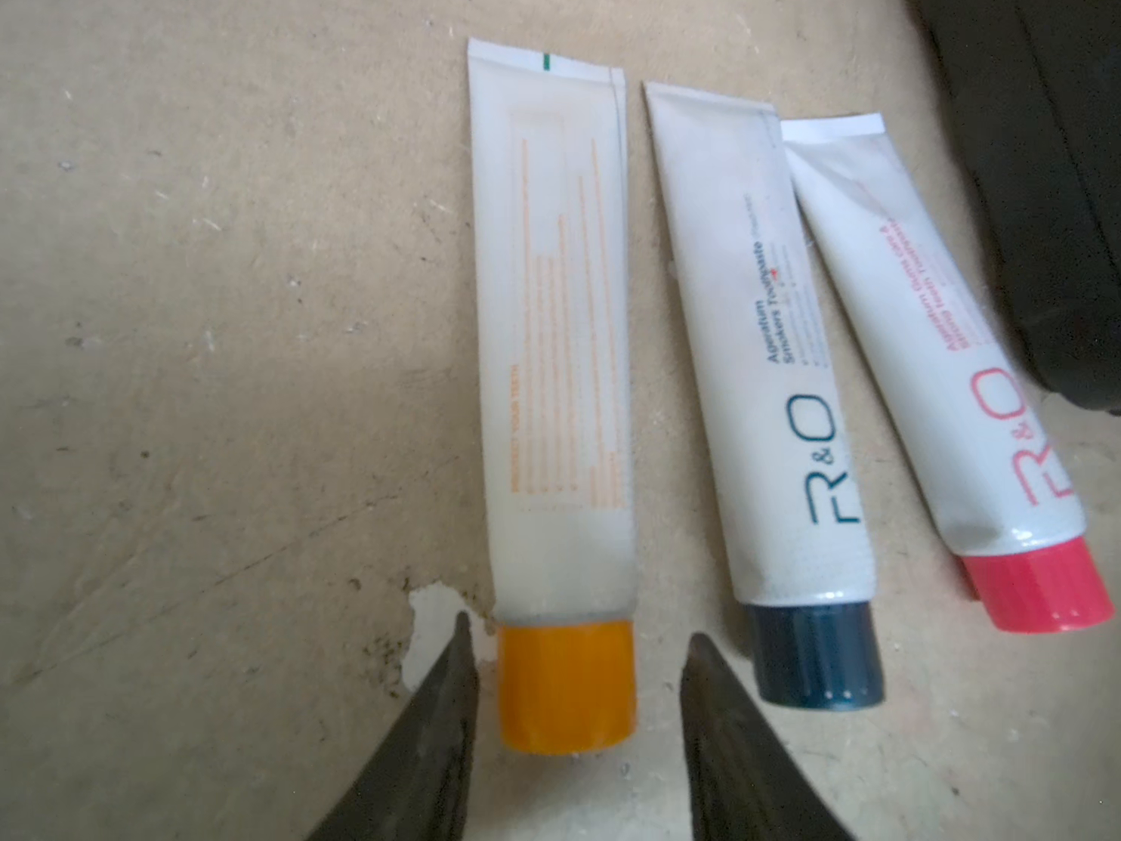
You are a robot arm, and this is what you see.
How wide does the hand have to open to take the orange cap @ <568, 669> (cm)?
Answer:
2.5 centimeters
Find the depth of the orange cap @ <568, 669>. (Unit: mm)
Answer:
91 millimeters
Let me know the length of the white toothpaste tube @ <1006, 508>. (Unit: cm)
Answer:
16.1 centimeters
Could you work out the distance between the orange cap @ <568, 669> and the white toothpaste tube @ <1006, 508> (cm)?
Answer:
12.1 centimeters
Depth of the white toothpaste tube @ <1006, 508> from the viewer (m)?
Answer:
0.132 meters
